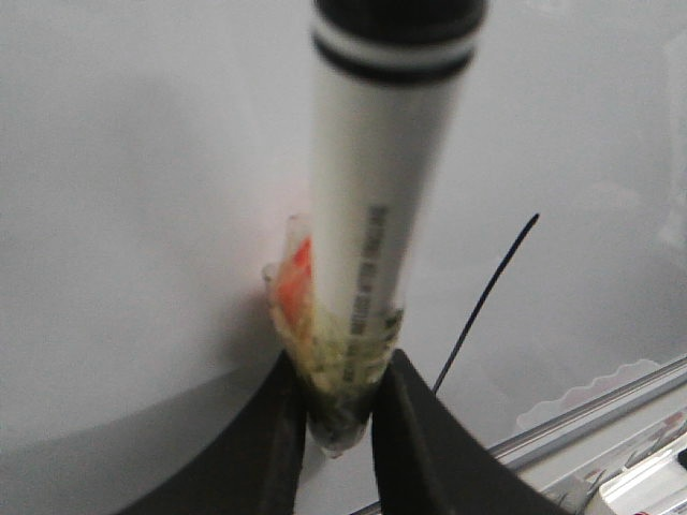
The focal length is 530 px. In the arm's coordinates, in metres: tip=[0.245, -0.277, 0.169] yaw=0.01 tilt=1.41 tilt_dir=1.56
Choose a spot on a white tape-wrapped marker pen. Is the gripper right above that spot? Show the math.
White tape-wrapped marker pen: at (394, 56)
Going straight down, the gripper lands at: (330, 430)
Gap right in the picture ≈ -0.004 m
Gap up in the picture ≈ 0.021 m
Picture right, in the arm's axes = (cos(yaw), sin(yaw)) = (cos(0.01), sin(0.01)) = (1.000, 0.010)
Picture up, in the arm's axes = (-sin(yaw), cos(yaw)) = (-0.010, 1.000)
Move = gap right × picture right + gap up × picture up = -0.004 × (1.000, 0.010) + 0.021 × (-0.010, 1.000) = (-0.004, 0.021) m
Target = tip + move = (0.245, -0.277) + (-0.004, 0.021) = (0.241, -0.256) m
Length of the move = √((-0.004)² + 0.021²) = 0.021 m
Lined up (within 0.02 m)? 0.021 ≥ 0.02, so no
